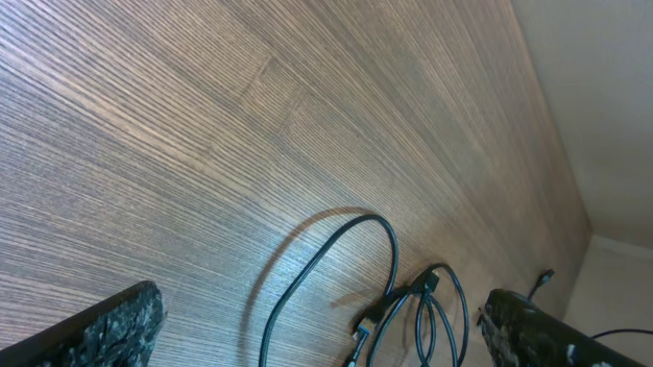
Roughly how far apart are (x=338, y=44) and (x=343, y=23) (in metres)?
0.017

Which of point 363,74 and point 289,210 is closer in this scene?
point 289,210

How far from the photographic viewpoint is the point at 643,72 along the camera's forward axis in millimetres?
424

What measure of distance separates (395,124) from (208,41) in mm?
186

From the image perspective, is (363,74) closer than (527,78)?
Yes

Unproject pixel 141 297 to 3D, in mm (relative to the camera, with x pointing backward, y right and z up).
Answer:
(-85, -47, -29)

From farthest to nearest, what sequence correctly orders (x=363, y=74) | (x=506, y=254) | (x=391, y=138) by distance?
(x=506, y=254), (x=391, y=138), (x=363, y=74)

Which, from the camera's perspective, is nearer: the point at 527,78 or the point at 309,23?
the point at 309,23

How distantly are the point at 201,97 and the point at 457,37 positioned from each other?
0.948ft

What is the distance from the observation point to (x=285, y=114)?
0.818ft

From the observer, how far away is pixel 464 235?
1.455 feet

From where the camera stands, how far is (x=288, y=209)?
0.265 metres

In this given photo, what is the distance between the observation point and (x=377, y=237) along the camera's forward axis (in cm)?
33.5

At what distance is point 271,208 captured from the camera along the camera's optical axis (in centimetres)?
25.5

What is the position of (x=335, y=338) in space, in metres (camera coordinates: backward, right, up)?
(-0.322, 0.008, -0.148)

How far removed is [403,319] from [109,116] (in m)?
0.349

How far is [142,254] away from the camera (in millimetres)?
204

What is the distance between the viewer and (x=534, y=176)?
1.833ft

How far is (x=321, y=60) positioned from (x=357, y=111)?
2.12 inches

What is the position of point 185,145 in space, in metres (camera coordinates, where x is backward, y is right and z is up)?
(-0.209, -0.087, 0.024)

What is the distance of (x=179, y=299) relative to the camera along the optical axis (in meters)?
0.222

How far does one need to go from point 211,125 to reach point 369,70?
149mm

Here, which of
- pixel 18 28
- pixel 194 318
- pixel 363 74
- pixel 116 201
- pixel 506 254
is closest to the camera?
pixel 18 28
